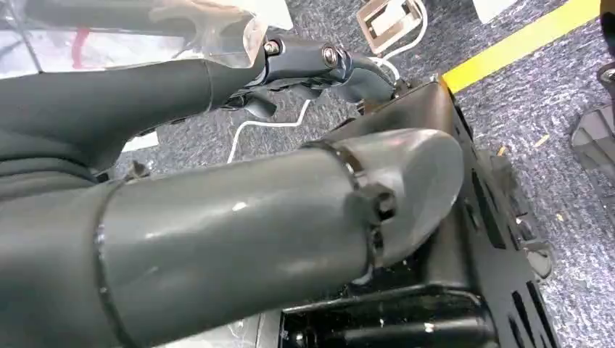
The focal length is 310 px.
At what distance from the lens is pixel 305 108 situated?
2.381ft

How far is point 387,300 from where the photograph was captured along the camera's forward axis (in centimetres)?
6.2

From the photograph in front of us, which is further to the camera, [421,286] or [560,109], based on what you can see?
[560,109]

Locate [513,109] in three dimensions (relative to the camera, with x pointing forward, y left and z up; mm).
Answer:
(539, -345, 121)

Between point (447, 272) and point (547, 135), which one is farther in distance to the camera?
point (547, 135)

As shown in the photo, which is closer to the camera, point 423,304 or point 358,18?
point 423,304

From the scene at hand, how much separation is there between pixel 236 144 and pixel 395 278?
82.4 cm

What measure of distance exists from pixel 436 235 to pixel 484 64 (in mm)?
619

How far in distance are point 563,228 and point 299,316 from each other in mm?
577

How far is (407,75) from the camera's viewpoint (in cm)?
64.6

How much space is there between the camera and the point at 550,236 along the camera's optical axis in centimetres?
49.8

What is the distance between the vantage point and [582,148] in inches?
18.56

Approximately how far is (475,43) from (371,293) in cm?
65.1

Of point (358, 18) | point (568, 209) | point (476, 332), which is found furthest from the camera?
point (358, 18)

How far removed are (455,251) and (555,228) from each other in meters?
0.568

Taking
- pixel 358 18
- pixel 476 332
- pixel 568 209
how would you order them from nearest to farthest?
pixel 476 332, pixel 568 209, pixel 358 18

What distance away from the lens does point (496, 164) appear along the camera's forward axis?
0.523 metres

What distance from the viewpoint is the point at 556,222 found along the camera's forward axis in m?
0.496

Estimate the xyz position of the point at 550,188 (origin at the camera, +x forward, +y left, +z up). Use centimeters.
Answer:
(50.2, -38.3, -1.6)

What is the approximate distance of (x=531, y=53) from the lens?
0.526m

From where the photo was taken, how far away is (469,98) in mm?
579

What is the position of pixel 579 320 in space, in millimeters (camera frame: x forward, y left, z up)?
(475, -405, -218)

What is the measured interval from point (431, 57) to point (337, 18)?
0.267 meters
